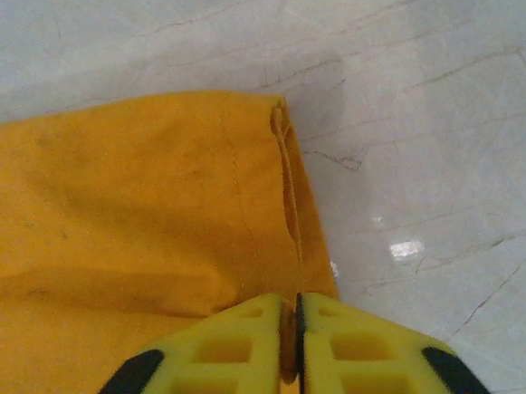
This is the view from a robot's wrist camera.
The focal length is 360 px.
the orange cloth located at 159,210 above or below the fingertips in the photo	above
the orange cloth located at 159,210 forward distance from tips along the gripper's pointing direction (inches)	1.5
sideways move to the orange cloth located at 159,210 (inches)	1.8 left
